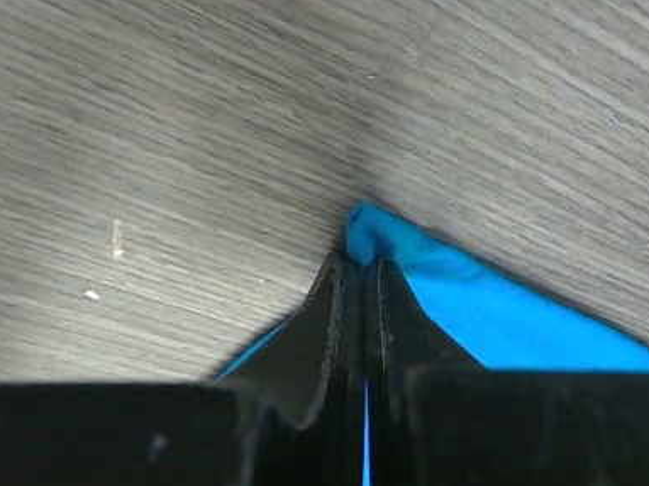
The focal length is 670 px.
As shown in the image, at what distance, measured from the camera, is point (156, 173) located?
13.3 centimetres

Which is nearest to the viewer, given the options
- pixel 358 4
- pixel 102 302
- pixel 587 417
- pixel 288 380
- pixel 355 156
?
pixel 587 417

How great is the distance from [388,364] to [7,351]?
0.113 metres

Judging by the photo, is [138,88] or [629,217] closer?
[138,88]

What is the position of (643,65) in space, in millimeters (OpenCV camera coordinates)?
(62, -35, 123)

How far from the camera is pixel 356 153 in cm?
13.3

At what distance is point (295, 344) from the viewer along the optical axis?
0.093 meters

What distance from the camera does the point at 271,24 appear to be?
0.114 m

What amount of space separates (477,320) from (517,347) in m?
0.017

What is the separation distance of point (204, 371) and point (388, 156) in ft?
0.251

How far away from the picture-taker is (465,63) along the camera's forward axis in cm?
12.1

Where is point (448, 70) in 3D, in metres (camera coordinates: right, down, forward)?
(0.023, -0.032, 0.121)

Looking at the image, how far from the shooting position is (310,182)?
13.6 cm

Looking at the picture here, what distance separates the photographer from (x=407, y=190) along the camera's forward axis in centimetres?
13.9

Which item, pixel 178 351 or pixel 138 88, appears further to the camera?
pixel 178 351

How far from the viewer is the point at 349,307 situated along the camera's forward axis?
109 mm

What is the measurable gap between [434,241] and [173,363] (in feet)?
0.235

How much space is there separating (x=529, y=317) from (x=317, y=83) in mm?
84

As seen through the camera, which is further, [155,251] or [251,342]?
[251,342]

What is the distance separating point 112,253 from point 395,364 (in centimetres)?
8.2

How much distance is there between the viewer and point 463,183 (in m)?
0.139

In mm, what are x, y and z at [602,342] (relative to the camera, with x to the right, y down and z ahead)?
(74, 27, 174)

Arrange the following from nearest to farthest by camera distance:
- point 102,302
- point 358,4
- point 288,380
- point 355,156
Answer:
point 288,380
point 358,4
point 355,156
point 102,302
